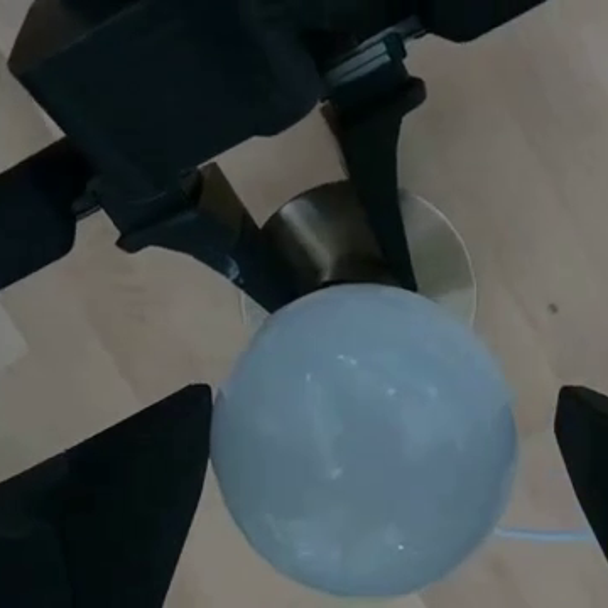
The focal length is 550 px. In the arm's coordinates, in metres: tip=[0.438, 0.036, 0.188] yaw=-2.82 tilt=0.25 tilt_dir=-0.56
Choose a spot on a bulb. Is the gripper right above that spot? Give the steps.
Bulb: pixel (363, 436)
Going straight down, the gripper lands at: (386, 400)
Error right in the image: about -0.003 m
Error up in the image: about -0.003 m
Image right, in the arm's axes = (cos(yaw), sin(yaw)) = (cos(-2.82), sin(-2.82)) = (-0.949, -0.316)
Image up, in the arm's axes = (-sin(yaw), cos(yaw)) = (0.316, -0.949)
Move = error right * image right + error up * image up = -0.003 * (-0.949, -0.316) + (-0.003) * (0.316, -0.949) = (0.002, 0.004) m
Goal = tip + move = (0.438, 0.036) + (0.002, 0.004) = (0.440, 0.040) m
Distance to move = sqrt(0.002^2 + 0.004^2) = 0.004 m
Lined up (within 0.02 m)? 0.004 < 0.02, so yes
